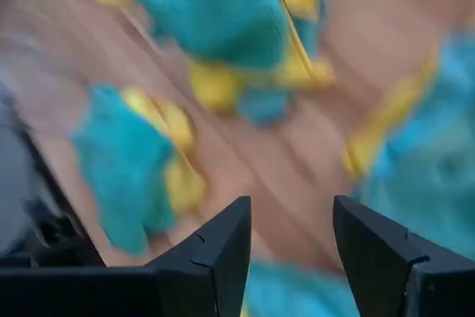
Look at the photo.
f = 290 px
Prompt: The yellow cloth @ (161, 113) would linger in the frame longest under a pan in which direction, left or right?
A. left
B. right
Response: A

Prompt: Compared with the spot now at the image centre, does the teal cloth @ (124, 151) slip out of the picture later or earlier when the camera turns right?
A. later
B. earlier
Response: B

